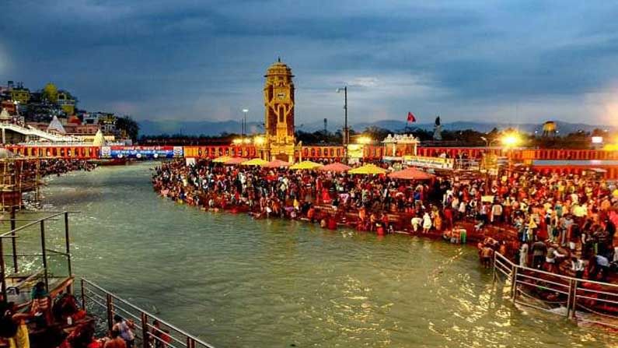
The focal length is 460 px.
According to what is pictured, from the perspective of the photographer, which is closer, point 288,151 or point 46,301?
point 46,301

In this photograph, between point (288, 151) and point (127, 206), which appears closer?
point (127, 206)

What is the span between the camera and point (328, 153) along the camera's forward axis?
198 feet

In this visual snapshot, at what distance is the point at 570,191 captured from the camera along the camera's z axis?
23.0 metres

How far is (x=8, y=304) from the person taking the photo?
26.7ft

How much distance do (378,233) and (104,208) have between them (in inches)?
730

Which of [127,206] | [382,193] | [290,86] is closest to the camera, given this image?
[382,193]

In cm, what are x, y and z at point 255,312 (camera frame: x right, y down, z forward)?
(-132, 341, 1141)

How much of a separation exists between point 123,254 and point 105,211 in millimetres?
12085

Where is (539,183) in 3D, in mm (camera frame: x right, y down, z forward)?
(12479, 504, 24984)

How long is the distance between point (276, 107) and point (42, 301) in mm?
39413

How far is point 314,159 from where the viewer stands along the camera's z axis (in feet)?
173

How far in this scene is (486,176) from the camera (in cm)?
2580

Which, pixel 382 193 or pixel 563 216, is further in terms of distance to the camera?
pixel 382 193

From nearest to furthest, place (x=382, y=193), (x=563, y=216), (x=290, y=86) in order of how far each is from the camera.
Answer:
(x=563, y=216), (x=382, y=193), (x=290, y=86)

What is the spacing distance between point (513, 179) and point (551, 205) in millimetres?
8677

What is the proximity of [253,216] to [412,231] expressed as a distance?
8790 mm

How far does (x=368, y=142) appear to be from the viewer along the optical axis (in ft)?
172

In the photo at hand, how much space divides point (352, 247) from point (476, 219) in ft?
17.4

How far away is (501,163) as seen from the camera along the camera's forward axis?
1214 inches

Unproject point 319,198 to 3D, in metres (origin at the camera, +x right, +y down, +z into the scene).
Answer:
(0.57, 1.40, 25.95)

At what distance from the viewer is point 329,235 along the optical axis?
790 inches

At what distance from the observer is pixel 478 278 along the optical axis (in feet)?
45.3
